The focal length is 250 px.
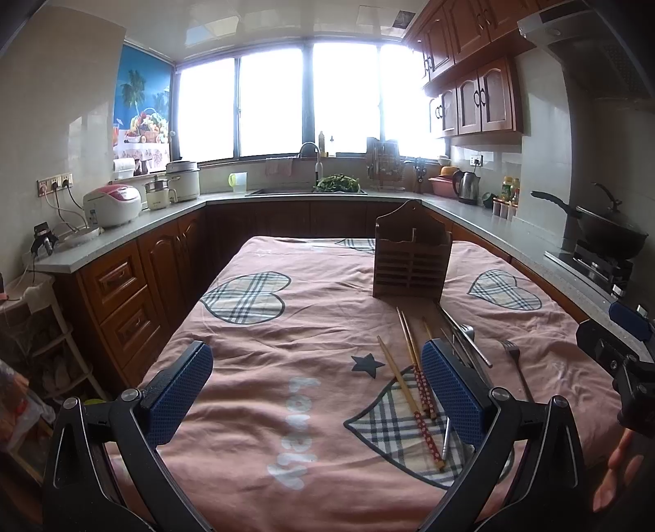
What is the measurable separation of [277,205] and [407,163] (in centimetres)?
105.9

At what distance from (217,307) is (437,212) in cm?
121.4

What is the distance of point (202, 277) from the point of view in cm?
157.4

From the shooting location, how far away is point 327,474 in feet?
0.562

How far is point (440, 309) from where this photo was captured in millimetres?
422

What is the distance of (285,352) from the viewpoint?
1.094ft

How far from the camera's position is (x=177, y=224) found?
1.252 meters

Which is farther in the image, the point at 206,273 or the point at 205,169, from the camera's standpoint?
the point at 205,169

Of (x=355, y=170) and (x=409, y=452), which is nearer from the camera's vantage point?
(x=409, y=452)

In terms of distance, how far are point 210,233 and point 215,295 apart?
1308mm

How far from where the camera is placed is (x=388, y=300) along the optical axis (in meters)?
0.466

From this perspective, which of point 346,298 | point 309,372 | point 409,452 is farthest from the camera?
point 346,298

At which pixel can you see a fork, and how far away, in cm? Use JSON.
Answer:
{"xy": [517, 364], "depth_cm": 26.7}

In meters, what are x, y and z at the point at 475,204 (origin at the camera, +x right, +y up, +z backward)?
(1.087, 0.439, -1.428)

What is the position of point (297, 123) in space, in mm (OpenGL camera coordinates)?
(-160, 1302, -1999)

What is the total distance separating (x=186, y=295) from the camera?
1.366 meters

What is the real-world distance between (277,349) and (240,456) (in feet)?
0.555

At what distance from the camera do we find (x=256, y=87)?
1.870m
